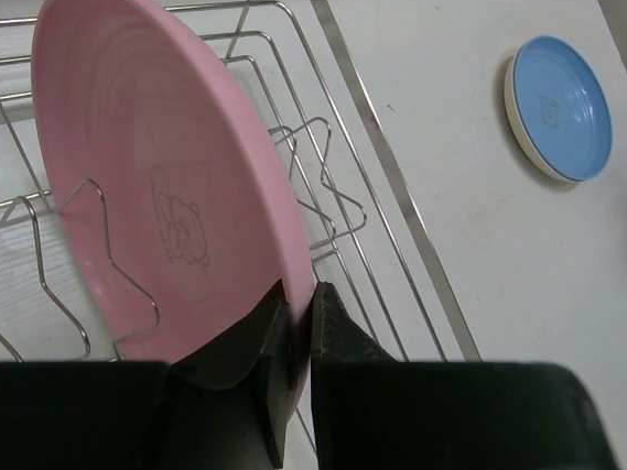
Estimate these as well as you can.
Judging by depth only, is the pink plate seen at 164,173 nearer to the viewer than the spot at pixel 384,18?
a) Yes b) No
a

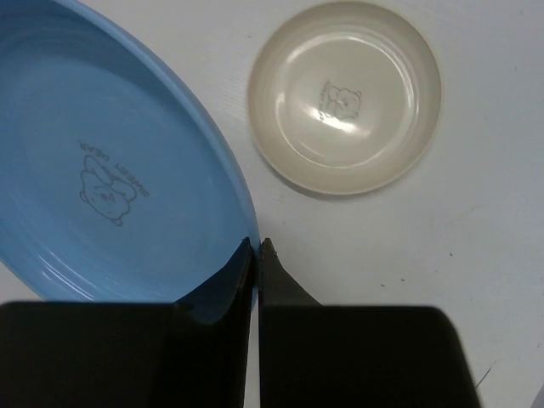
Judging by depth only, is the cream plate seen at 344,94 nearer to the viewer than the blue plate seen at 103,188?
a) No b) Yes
a

